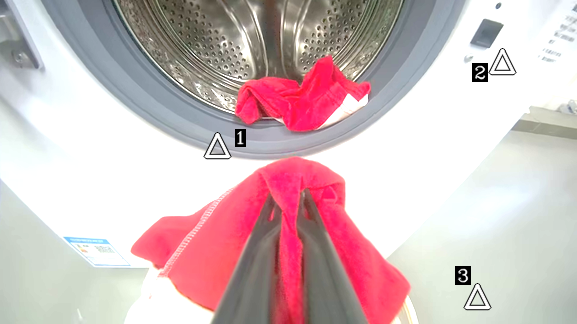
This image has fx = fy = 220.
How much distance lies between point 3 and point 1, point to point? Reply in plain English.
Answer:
Estimated: 62.0 cm.
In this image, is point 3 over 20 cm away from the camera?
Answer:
Yes.
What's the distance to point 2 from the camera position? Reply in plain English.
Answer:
It's about 19.5 cm away.
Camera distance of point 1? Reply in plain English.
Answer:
It's 24.4 cm away.
